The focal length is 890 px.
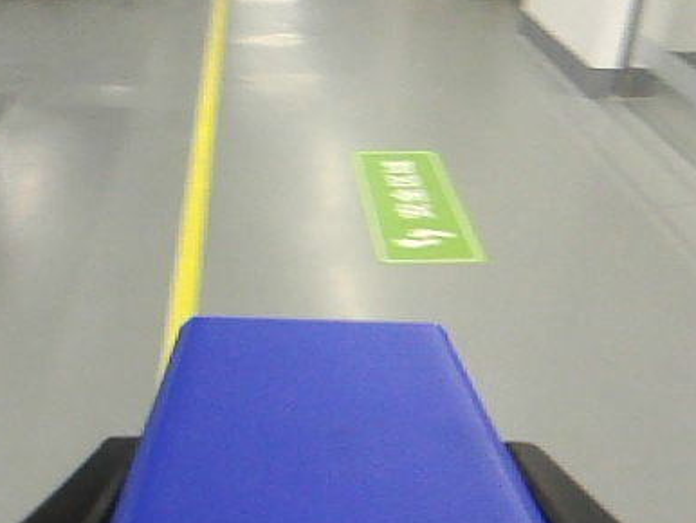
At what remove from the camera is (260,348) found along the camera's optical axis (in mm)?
141

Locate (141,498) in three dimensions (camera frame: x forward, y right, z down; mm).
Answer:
(96, -22, 26)

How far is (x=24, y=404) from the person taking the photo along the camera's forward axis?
167.8cm

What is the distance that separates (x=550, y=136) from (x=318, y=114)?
0.811 m

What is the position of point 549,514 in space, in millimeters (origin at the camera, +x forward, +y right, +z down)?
(100, 22, 28)

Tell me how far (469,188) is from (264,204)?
0.623 m

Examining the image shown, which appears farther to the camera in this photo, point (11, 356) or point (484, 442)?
point (11, 356)

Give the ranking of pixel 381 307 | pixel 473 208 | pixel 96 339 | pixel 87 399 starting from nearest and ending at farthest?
pixel 87 399 → pixel 96 339 → pixel 381 307 → pixel 473 208

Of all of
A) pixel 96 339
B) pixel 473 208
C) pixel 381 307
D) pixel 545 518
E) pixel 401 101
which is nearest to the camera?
pixel 545 518

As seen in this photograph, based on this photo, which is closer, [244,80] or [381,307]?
[381,307]

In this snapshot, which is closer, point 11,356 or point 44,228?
point 11,356

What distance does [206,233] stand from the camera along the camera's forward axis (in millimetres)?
2341

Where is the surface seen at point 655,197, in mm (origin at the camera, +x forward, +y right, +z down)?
(2670, 903, -188)

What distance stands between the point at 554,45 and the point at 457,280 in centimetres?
200.7

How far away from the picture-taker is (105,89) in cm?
334.9

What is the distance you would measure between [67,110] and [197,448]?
3.227 meters

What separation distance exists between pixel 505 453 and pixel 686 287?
223.3 cm

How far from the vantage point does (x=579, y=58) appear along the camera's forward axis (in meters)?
3.570

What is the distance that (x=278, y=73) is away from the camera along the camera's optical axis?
3612mm

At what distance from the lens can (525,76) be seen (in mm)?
3694

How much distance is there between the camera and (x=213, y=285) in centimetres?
210.0

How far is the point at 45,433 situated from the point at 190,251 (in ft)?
2.427

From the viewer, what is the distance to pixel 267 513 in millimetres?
94
